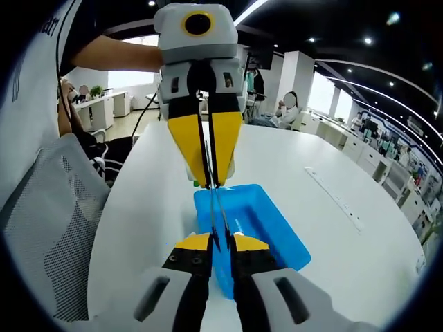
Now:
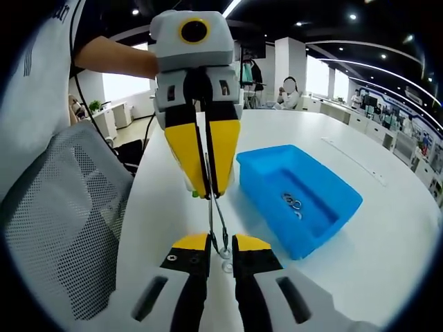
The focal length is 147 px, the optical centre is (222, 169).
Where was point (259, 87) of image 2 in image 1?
[260, 98]
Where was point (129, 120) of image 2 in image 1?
[127, 110]
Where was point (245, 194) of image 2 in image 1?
[199, 227]
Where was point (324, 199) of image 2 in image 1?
[277, 246]
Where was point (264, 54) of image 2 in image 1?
[269, 66]
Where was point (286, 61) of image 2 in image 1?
[292, 75]
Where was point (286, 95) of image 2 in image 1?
[286, 109]
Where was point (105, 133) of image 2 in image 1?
[101, 122]
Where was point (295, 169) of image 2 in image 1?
[257, 209]
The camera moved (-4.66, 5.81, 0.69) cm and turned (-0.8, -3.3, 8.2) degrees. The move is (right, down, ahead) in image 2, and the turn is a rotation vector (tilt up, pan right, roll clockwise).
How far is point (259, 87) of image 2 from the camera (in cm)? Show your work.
Match in image 1: (260, 98)
Lens distortion: too large to triangulate
Depth ~ 205.7 cm
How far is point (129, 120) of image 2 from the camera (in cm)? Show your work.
Match in image 1: (127, 110)
Lens distortion: too large to triangulate
Depth ~ 335.6 cm
